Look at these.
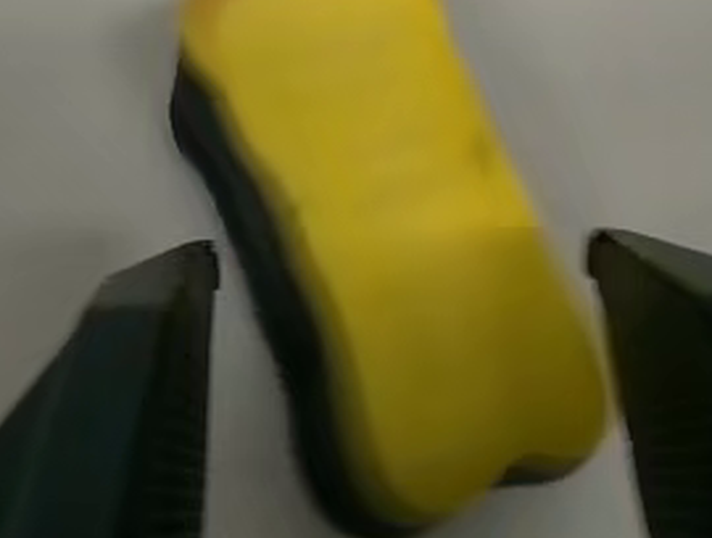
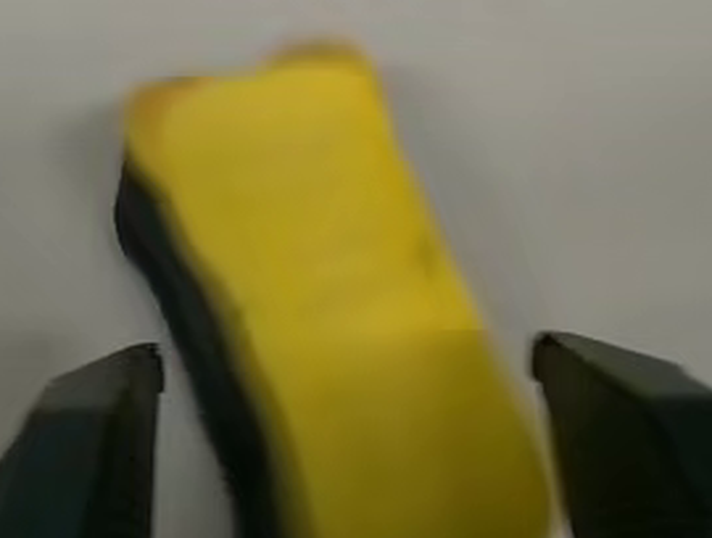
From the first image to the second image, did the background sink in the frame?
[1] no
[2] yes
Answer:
2
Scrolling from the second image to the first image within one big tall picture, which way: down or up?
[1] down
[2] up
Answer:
1
